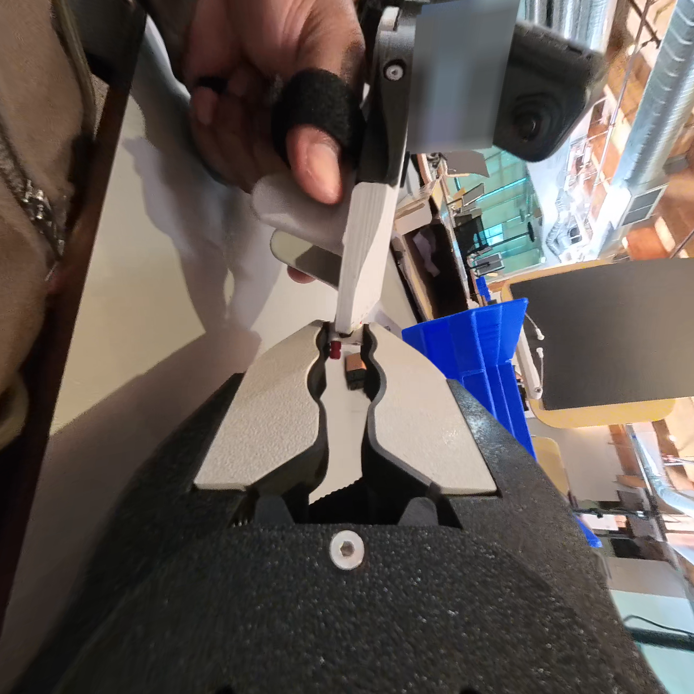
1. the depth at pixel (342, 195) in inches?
It's about 4.5in away.
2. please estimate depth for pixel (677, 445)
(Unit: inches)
Close to 187.6in.
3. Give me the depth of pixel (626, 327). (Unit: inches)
Pixel (626, 327) sits about 23.2in away.
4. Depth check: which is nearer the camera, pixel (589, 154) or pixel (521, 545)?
Pixel (521, 545) is nearer the lens.
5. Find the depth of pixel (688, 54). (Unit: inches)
Somewhere near 86.1in.
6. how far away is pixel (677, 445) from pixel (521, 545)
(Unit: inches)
About 288.4in apart.
